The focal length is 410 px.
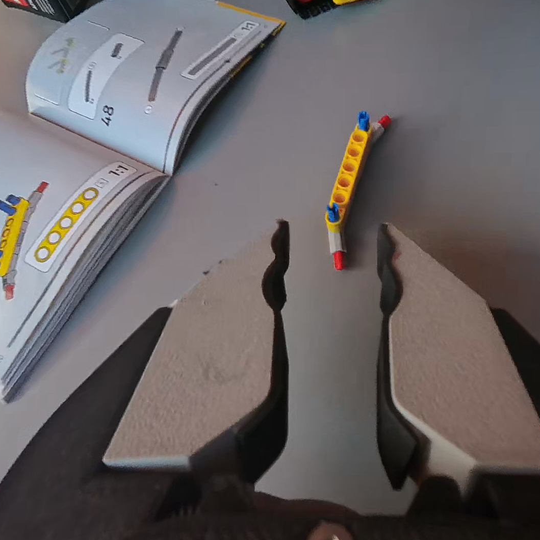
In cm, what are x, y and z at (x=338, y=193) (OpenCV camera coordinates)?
(3.0, -3.3, 17.3)

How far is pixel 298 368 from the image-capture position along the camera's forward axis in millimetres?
169

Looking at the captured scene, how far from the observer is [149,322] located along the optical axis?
3.75 inches

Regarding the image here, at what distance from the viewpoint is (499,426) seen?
6.3 cm

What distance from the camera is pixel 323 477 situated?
0.153 metres

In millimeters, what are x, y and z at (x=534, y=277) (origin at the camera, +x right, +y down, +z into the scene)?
(113, 3, 159)

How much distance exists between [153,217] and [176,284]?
0.127ft

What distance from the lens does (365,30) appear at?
0.228 metres

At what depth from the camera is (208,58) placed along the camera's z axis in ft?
0.739

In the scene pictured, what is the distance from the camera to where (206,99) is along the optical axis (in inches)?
8.56

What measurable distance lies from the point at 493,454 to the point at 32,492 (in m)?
0.069

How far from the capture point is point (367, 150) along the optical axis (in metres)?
0.185

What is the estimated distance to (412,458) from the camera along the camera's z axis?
0.224ft

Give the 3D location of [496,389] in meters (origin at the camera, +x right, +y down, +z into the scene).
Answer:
(0.042, 0.022, 0.069)
